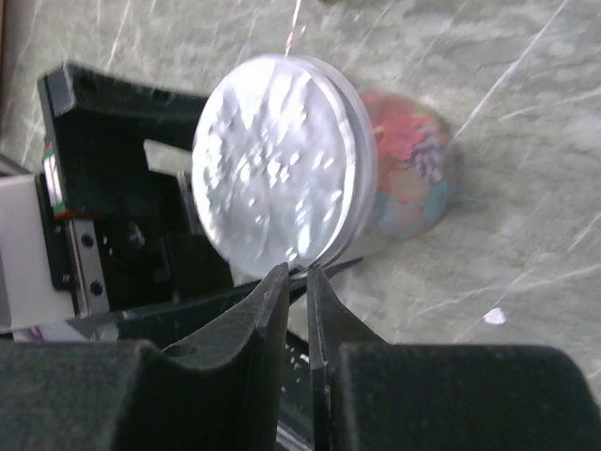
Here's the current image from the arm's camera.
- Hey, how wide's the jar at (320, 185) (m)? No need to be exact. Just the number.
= 0.07
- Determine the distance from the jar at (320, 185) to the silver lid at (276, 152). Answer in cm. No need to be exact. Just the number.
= 2
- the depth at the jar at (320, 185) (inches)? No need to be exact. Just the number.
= 6
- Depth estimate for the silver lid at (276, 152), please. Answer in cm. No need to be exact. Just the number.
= 15
